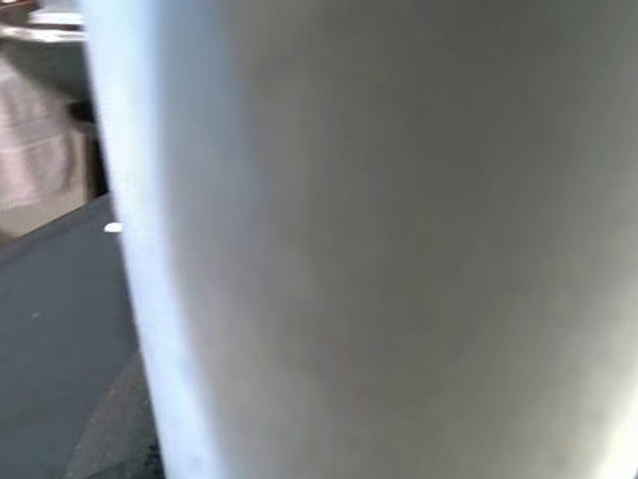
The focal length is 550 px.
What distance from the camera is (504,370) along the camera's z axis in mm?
52

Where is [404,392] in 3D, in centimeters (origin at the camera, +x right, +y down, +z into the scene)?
(0.8, 1.5, 5.3)

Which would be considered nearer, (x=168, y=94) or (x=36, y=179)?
(x=168, y=94)

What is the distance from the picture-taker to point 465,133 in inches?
1.72

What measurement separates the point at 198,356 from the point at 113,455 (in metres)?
0.02

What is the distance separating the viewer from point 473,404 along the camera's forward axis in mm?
54

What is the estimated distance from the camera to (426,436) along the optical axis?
0.180ft

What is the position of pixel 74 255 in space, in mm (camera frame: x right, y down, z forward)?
(-157, 11, 340)

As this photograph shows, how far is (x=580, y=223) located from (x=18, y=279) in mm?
339

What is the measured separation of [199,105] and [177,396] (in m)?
0.03

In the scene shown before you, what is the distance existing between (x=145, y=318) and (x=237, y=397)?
0.56 inches

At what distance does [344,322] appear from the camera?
5.1 cm

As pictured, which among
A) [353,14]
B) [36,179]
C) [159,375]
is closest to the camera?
[353,14]

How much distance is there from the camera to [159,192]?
0.170 feet

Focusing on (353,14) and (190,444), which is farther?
(190,444)

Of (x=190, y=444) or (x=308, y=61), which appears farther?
(x=190, y=444)

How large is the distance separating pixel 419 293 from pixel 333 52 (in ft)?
0.07

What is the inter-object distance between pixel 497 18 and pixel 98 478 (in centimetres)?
6.5

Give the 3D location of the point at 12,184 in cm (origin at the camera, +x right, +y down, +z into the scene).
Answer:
(-42.7, -7.6, 73.0)

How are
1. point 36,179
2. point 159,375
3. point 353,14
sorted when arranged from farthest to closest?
1. point 36,179
2. point 159,375
3. point 353,14

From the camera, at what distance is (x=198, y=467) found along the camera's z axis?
6.3 centimetres

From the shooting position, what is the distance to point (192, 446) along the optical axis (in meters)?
0.06

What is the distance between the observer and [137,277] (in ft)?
0.20
